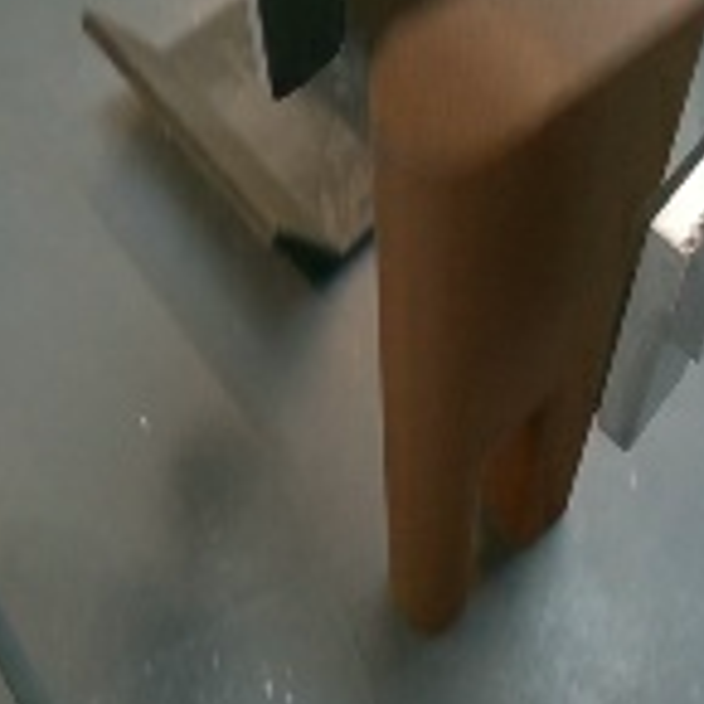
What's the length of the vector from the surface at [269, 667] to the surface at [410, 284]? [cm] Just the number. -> 13.4
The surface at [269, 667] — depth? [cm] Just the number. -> 22.8
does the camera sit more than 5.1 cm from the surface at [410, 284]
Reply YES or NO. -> YES
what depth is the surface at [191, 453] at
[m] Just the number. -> 0.259
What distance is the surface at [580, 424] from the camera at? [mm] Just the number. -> 200
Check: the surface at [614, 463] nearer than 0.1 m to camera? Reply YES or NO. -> NO
